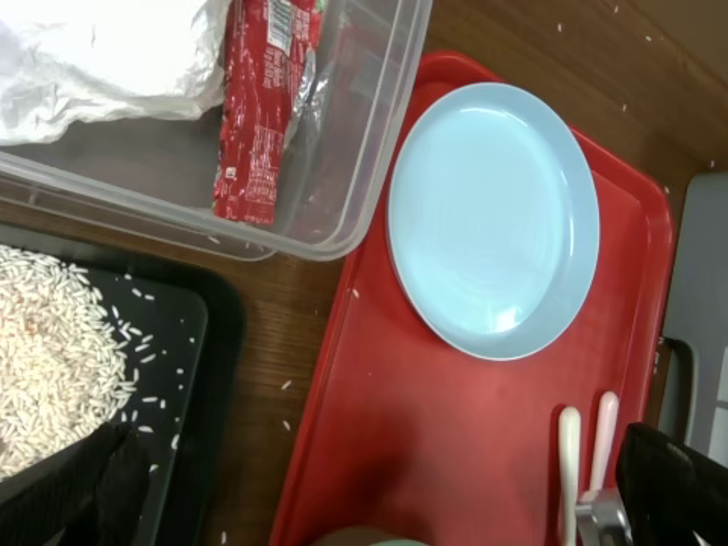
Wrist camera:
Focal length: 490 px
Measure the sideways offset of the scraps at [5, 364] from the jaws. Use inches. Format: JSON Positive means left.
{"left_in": 6.4}
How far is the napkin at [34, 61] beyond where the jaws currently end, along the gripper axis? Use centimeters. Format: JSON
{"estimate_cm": 14.3}
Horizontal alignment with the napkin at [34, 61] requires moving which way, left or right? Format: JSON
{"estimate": "left"}
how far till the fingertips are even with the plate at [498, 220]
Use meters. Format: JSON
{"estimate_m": 0.260}
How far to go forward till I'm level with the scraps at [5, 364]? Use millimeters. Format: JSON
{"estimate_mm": 101}
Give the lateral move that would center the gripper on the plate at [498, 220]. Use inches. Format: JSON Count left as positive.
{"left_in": -3.2}
